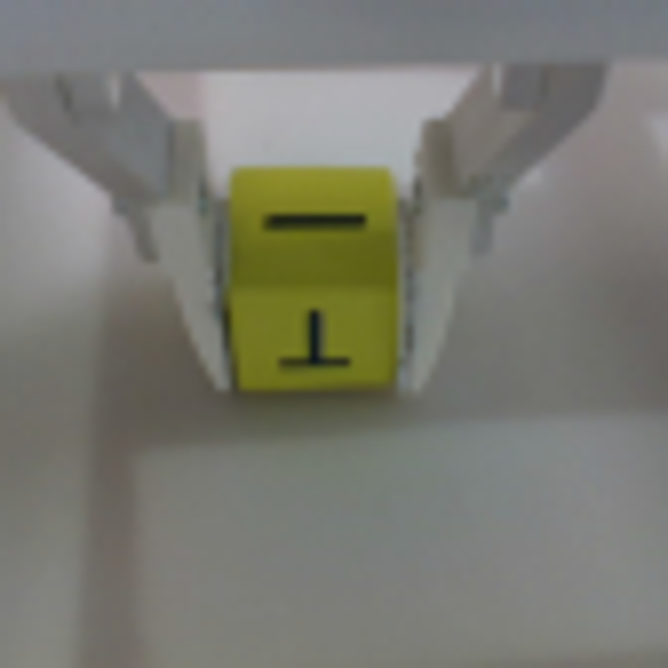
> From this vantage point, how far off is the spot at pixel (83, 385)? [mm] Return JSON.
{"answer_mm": 167}
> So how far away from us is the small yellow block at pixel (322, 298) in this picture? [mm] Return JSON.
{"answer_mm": 165}
